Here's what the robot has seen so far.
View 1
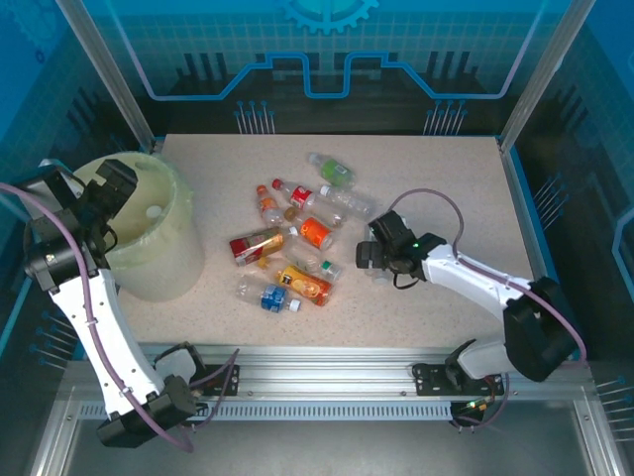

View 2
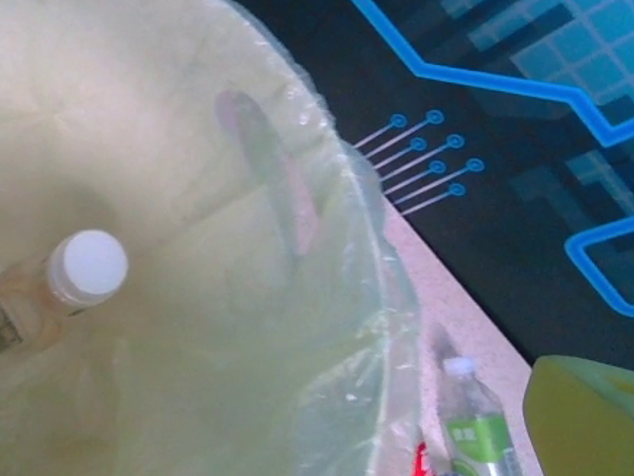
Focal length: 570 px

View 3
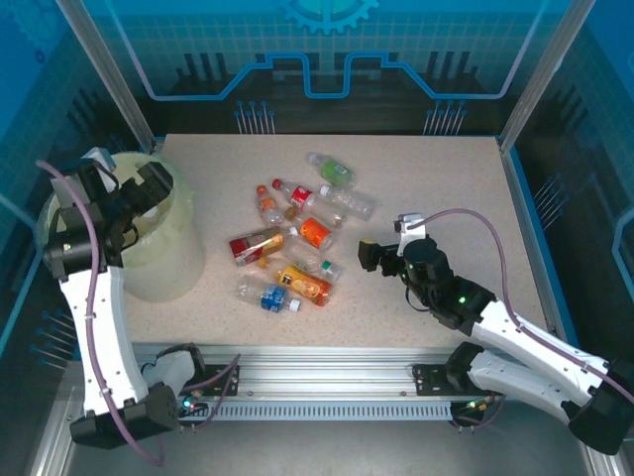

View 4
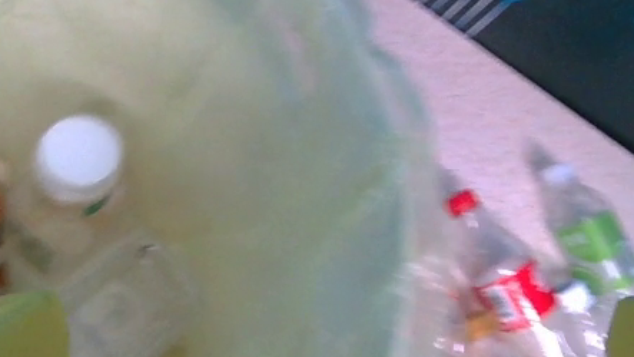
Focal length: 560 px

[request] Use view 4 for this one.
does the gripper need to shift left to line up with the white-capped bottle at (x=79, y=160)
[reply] yes
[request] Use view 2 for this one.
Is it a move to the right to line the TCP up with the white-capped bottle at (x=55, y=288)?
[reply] no
